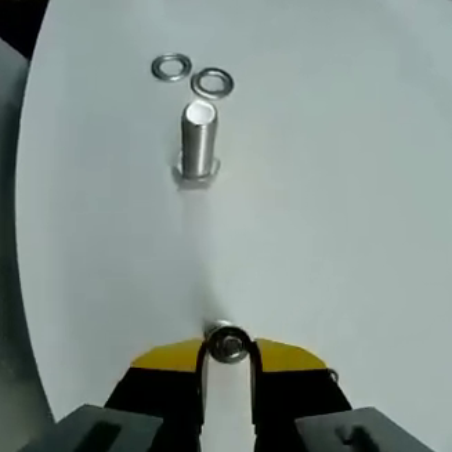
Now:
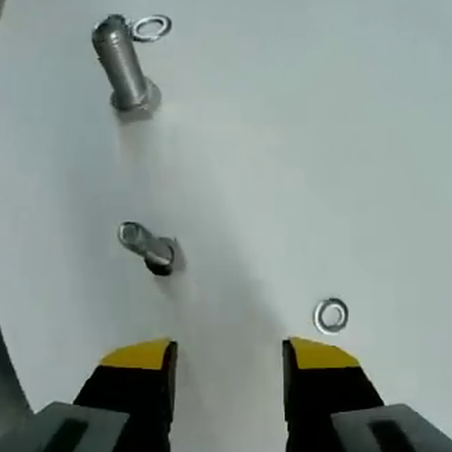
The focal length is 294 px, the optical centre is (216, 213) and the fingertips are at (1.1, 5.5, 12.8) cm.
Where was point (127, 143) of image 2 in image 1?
[183, 209]
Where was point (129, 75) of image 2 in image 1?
[202, 154]
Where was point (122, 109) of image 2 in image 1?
[184, 177]
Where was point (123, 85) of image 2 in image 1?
[194, 160]
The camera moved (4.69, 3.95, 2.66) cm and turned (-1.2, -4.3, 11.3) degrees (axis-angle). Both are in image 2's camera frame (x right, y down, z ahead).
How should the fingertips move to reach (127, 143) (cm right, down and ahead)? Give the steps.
Same point in image 1: (183, 209)
Lens distortion: small
With the camera's turn undone = (183, 209) rotated by (1.2, 4.3, -11.3) degrees = (204, 207)
Parallax in x = 204 - 127 = 77 px
Pixels from centre = 204 - 216 = -12 px
Depth = (focal length * move right - pixels from centre * move ahead) / parallax = (294 * 4.69 - (-12) * 2.66) / 77 = (1378.86 - (-31.92)) / 77 = 1410.78 / 77 = 18.3 cm
Right of the camera: about -5.8 cm
Down from the camera: about -4.6 cm
From the fingertips = (right, down, depth) - fingertips = (-5.8, -4.6, 18.3) - (1.1, 5.5, 12.8) = (-6.9, -10.1, 5.5) cm
Is that point where the fingertips would close? no
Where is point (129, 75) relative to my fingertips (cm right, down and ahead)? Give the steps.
Same point in image 1: (202, 154)
Lens distortion: too large to triangulate
Estimated depth: about 14.6 cm
Right of the camera: about -4.9 cm
Down from the camera: about -7.7 cm
From the fingertips = (right, down, depth) - fingertips = (-4.9, -7.7, 14.6) - (1.1, 5.5, 12.8) = (-6.0, -13.2, 1.8) cm
Is that point where the fingertips would close? no
